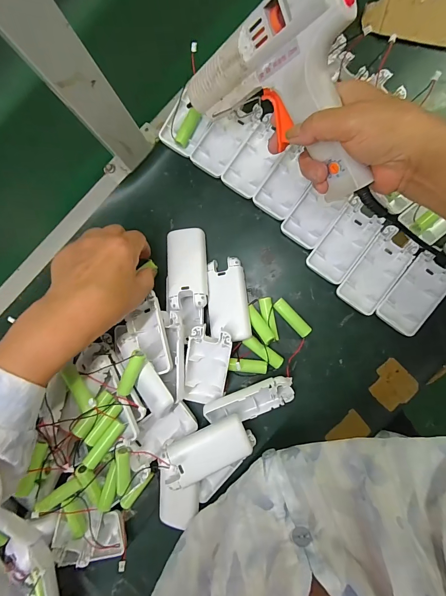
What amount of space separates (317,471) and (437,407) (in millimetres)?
1012

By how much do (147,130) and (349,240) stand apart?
10.88 inches

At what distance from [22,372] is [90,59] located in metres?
0.245

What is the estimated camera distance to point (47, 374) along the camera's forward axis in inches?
9.44

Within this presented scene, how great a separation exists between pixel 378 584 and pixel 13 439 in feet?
0.839

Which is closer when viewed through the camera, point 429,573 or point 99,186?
point 429,573

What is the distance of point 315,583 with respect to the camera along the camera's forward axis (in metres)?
0.196

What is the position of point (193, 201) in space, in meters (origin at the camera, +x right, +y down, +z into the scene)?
(-0.035, -0.116, 0.375)

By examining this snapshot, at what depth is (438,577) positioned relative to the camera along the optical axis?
0.562ft

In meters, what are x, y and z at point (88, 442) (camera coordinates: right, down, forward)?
(-0.136, 0.146, 0.313)

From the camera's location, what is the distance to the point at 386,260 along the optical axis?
345mm

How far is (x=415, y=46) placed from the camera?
34.8cm

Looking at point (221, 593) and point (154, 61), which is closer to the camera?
point (221, 593)

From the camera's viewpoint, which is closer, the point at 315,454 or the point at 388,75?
the point at 315,454

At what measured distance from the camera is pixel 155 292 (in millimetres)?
350

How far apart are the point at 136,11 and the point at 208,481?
59.1cm

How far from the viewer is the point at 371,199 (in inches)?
10.95

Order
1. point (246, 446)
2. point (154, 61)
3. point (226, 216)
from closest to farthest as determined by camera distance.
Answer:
point (246, 446) < point (226, 216) < point (154, 61)

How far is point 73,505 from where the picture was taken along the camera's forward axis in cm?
32.8

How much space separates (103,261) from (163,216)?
0.130 m

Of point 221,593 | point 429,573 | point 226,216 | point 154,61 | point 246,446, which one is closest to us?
point 429,573

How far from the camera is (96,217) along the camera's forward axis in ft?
1.255

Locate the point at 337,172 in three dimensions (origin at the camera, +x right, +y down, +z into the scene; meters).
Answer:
(0.101, -0.111, 0.273)
